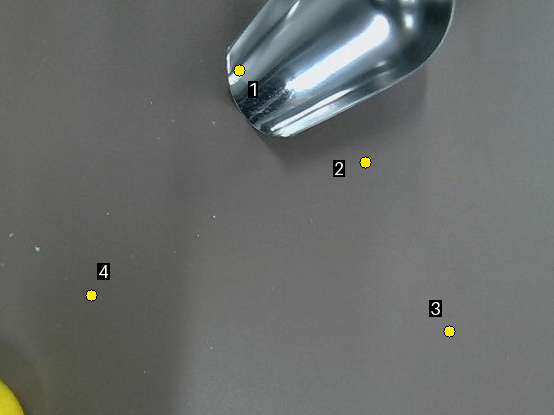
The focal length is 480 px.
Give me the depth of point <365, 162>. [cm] 33.2cm.
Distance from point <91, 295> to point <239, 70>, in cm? 17.9cm.
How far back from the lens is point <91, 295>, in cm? 31.9cm.
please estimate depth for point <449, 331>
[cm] 33.0cm.
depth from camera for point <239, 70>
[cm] 31.6cm.
